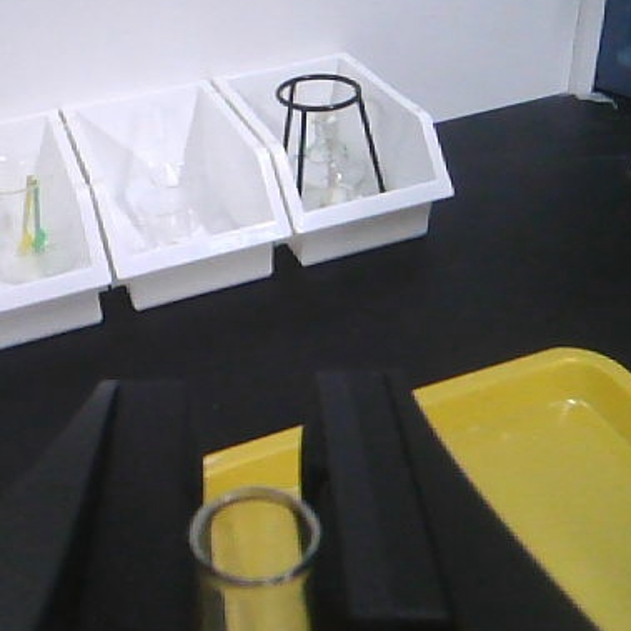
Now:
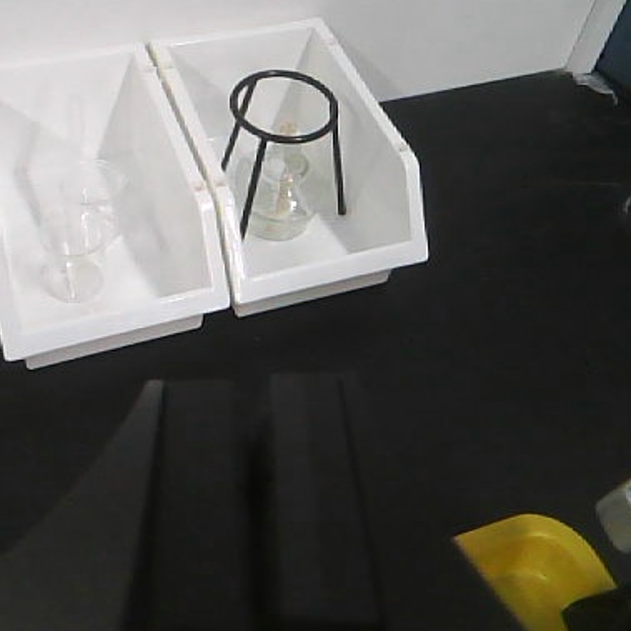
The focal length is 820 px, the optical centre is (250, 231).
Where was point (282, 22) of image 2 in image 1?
[315, 59]
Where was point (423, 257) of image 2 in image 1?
[449, 193]
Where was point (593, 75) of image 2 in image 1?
[593, 93]
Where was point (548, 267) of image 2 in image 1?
[569, 213]
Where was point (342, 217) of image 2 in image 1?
[384, 196]
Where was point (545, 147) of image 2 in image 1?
[556, 141]
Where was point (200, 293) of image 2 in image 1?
[267, 225]
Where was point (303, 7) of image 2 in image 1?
[330, 45]
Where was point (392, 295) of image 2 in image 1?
[433, 242]
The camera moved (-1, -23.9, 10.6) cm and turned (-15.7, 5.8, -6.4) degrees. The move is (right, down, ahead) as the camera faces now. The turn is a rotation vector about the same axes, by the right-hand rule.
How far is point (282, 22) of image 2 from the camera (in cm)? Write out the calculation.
Same point in image 1: (315, 59)
Lens distortion: small
With the camera's turn undone = (315, 59) rotated by (15.7, -5.8, 6.4) degrees = (268, -190)
Shift in y = -190 − 22 = -212 px
Pixels from centre = -190 − 231 = -421 px
Depth = (focal length × move down − pixels from centre × move ahead) ÷ shift = (820 × (-23.9) − (-421) × 10.6) ÷ (-212) = (-19598 − (-4462.6)) ÷ (-212) = -15135.4 ÷ (-212) = 71.4 cm
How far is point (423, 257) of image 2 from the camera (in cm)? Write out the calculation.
Same point in image 1: (449, 193)
Lens distortion: small
With the camera's turn undone = (449, 193) rotated by (15.7, -5.8, 6.4) degrees = (386, -19)
Shift in y = -19 − 257 = -276 px
Pixels from centre = -19 − 231 = -250 px
Depth = (focal length × move down − pixels from centre × move ahead) ÷ shift = (820 × (-23.9) − (-250) × 10.6) ÷ (-276) = (-19598 − (-2650)) ÷ (-276) = -16948 ÷ (-276) = 61.4 cm
